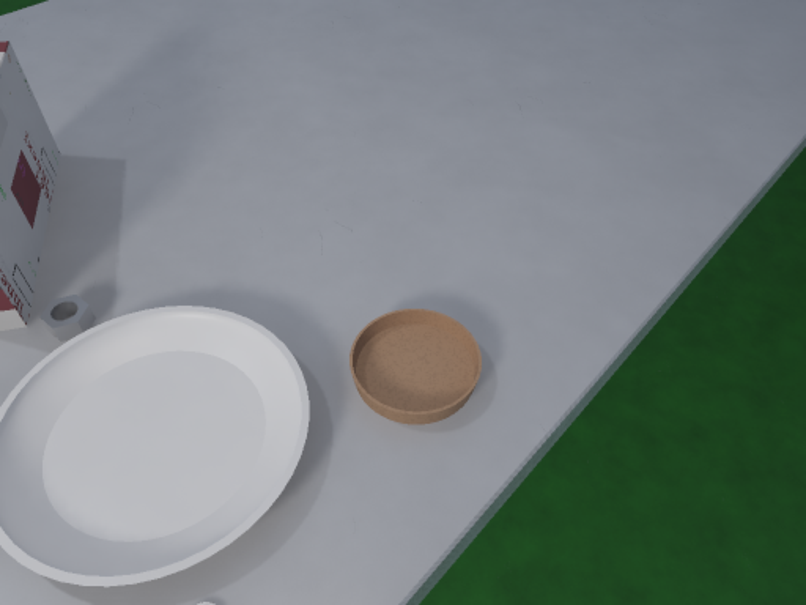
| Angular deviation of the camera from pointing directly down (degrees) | 42 degrees |
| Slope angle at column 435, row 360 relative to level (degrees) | 0 degrees |
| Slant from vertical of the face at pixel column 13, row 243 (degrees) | 0 degrees |
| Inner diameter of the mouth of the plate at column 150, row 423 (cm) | 16 centimeters |
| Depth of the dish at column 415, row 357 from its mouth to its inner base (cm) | 1 centimeter |
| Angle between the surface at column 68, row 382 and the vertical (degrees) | 66 degrees |
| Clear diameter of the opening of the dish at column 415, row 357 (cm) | 8 centimeters |
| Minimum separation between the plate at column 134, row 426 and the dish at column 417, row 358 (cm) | 3 centimeters |
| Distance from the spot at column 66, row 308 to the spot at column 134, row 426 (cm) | 11 centimeters |
